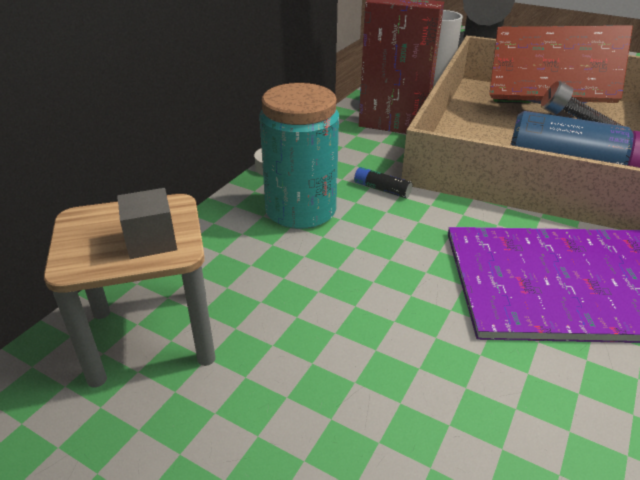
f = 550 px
| the jar near 299,154 measured length | 0.155 meters. |
| width of the jar near 299,154 | 0.079 meters. |
| the jar near 299,154 depth | 0.557 meters. |
